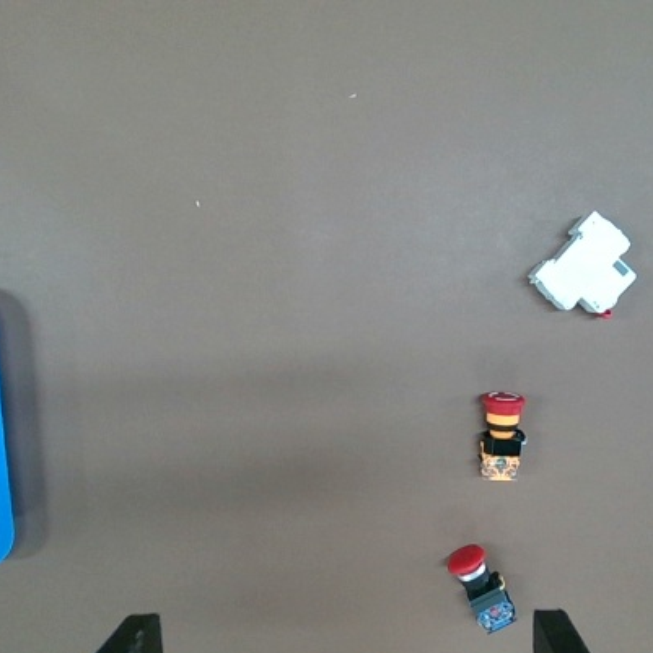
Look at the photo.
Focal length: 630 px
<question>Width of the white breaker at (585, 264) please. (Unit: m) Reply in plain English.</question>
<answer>The white breaker at (585, 264) measures 0.083 metres across.</answer>
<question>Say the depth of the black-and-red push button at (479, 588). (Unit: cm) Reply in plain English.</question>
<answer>The camera sees the black-and-red push button at (479, 588) at a depth of 59.4 centimetres.</answer>
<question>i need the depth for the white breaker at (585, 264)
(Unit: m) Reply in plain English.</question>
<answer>Relative to the camera, the white breaker at (585, 264) sits at a depth of 0.535 metres.</answer>
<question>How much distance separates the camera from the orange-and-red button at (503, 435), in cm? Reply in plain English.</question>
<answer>The estimated depth of the orange-and-red button at (503, 435) from the camera is 56.7 centimetres.</answer>
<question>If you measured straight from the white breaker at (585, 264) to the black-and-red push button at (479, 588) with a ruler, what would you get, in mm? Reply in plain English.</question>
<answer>Going straight from the white breaker at (585, 264) to the black-and-red push button at (479, 588) covers 311 millimetres.</answer>
